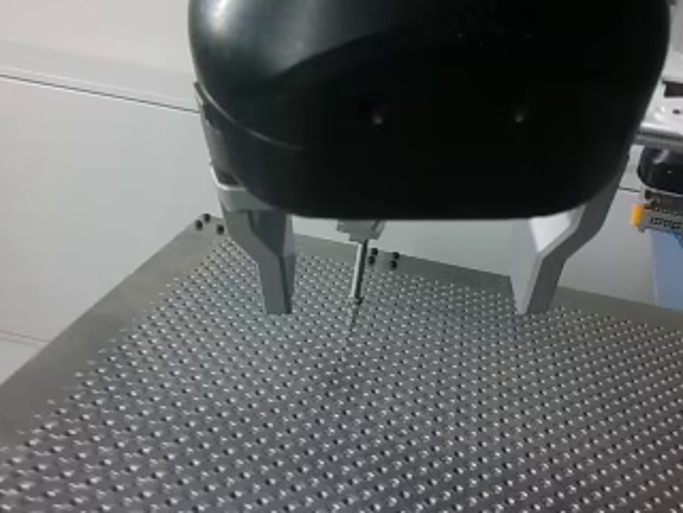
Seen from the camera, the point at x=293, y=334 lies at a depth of 0.672 meters.
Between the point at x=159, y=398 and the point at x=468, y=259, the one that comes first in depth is the point at x=159, y=398.
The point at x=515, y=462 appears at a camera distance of 0.536 meters.
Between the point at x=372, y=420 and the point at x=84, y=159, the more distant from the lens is the point at x=84, y=159.
